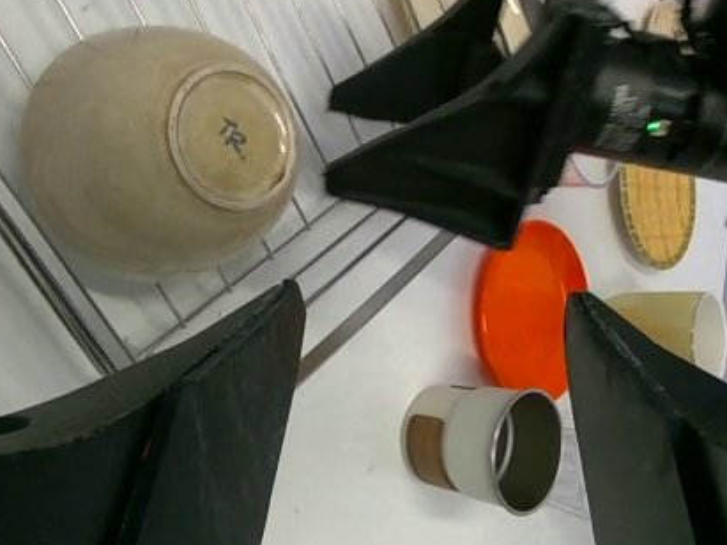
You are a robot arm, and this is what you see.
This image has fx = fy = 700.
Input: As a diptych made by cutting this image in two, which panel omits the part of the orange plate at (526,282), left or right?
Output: left
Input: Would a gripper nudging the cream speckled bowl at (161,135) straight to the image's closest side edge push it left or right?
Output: left
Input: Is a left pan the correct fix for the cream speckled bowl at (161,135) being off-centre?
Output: yes
